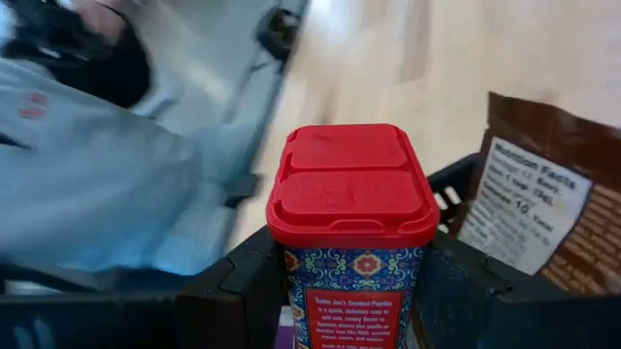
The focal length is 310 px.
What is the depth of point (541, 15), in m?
0.22
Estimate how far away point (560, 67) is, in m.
0.19
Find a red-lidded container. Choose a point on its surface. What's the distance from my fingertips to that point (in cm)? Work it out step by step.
Where the fingertips would meet: at (343, 229), depth ≈ 10.9 cm
Red-lidded container: at (354, 213), depth ≈ 7.9 cm
Ahead = object depth − fingertip depth = 7.9 − 10.9 = -3.0 cm
Right of the fingertips ≈ 0.0 cm
Down from the fingertips ≈ -0.9 cm
Straight-line distance = √(ahead² + right² + down²) = √((-3.0)² + 0.0² + (-0.9)²) = 3.1 cm
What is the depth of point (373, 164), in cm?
9.4
